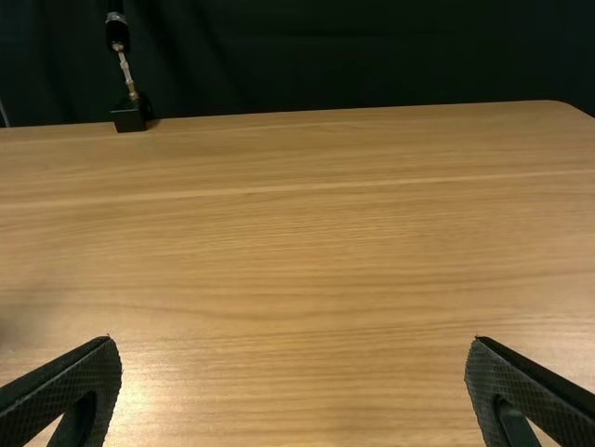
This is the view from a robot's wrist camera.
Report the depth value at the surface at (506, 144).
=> 477 millimetres
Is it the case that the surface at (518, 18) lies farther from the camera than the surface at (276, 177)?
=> yes
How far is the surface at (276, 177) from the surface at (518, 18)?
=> 520 millimetres
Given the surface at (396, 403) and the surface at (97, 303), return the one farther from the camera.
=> the surface at (97, 303)
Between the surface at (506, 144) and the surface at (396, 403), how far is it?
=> 403 millimetres
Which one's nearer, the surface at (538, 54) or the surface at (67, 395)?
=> the surface at (67, 395)
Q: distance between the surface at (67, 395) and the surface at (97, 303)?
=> 245 millimetres
